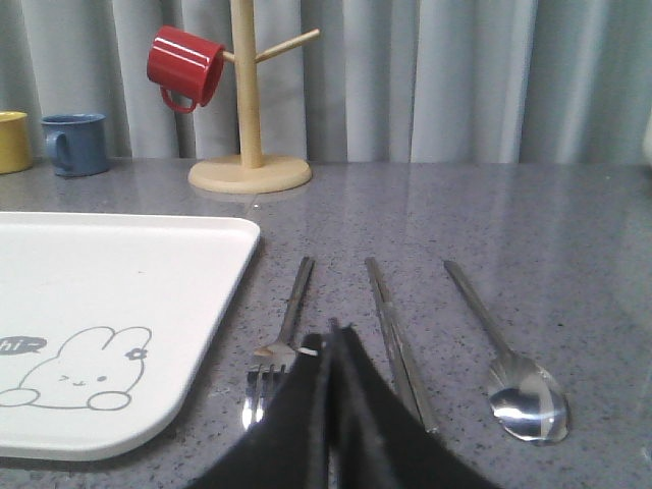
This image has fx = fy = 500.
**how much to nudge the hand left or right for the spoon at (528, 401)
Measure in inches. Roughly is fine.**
4 inches to the right

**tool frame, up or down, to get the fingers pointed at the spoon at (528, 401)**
down

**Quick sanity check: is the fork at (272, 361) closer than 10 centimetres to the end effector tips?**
no

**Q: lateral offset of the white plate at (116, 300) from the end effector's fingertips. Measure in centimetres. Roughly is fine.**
14 centimetres to the left

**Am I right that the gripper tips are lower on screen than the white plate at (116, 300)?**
yes

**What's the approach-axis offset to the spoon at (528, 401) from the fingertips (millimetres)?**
104 millimetres

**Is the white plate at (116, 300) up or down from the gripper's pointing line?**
down

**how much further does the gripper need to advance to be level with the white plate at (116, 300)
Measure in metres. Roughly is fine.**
0.20 metres

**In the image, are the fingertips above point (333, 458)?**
yes

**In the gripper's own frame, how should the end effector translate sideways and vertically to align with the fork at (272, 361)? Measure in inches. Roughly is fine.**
1 inch to the left, 4 inches down

